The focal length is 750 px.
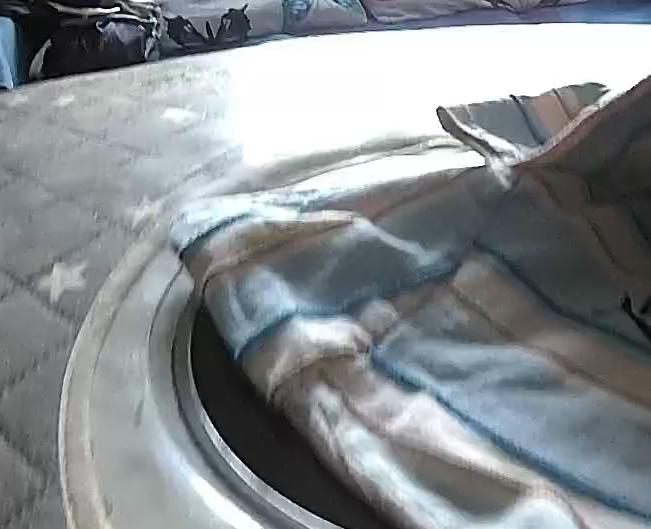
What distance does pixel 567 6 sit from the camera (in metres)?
1.732

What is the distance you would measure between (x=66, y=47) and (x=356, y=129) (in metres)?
1.206

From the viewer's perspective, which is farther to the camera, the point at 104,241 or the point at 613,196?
the point at 104,241

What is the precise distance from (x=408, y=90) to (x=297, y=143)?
9.2 centimetres

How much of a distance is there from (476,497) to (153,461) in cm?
10.0

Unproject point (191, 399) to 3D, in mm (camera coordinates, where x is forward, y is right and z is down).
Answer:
(244, -45, 44)

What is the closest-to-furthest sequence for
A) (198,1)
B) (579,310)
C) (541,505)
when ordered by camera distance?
(541,505) < (579,310) < (198,1)

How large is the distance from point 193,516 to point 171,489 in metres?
0.014

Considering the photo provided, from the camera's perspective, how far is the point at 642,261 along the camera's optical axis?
0.287 metres

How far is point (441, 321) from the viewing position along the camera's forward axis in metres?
0.264

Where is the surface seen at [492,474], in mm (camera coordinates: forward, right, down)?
(200, 47, 59)

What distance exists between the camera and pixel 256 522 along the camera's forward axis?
0.199 m

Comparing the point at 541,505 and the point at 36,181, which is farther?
the point at 36,181

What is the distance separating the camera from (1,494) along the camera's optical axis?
0.707 feet

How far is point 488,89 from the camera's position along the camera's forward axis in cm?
44.2

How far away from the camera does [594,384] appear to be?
0.232 metres

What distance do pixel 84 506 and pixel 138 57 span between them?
4.527 ft

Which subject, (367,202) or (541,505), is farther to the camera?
(367,202)

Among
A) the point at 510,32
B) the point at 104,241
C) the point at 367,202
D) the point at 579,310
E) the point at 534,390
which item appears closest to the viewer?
the point at 534,390

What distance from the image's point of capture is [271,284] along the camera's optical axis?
0.270 m

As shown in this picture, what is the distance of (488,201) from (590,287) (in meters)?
0.054

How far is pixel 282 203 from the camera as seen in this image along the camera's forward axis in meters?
0.304

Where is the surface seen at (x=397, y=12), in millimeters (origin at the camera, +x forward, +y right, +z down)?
(1682, 159, -599)
